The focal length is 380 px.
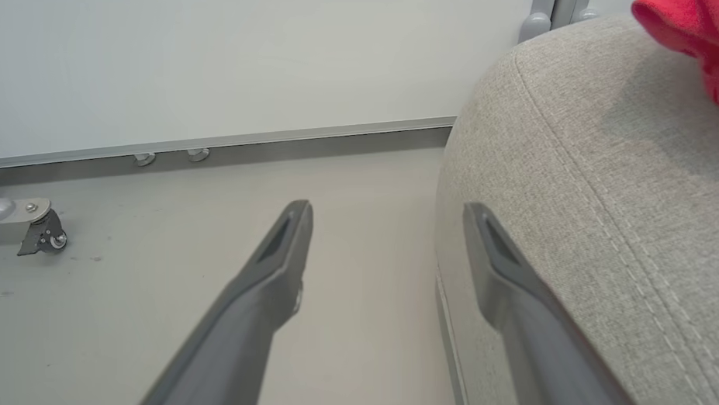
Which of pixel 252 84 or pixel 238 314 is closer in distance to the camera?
pixel 238 314

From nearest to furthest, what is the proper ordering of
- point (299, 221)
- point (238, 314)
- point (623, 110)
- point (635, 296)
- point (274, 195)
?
point (238, 314) < point (299, 221) < point (635, 296) < point (623, 110) < point (274, 195)

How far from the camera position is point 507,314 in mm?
78

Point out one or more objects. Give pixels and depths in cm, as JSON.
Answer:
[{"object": "castor", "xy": [39, 233], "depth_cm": 55.9}, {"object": "seat", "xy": [613, 213], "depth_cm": 15.4}]

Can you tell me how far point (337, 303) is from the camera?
0.495 meters

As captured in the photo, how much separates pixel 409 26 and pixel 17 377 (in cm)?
66.5

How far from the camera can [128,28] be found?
486 mm

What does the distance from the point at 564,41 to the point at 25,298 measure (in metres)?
0.727

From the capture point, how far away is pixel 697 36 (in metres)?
0.123

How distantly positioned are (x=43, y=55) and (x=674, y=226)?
697 mm

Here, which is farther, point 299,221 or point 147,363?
point 147,363

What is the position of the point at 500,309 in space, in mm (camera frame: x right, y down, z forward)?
(31, 23, 82)

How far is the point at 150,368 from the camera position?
1.532ft

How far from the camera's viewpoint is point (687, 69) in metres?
0.174

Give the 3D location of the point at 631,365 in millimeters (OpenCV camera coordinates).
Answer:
(94, 56, 129)

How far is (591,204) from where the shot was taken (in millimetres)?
162

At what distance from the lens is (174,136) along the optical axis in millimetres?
617

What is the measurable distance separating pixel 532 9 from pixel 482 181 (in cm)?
37.7
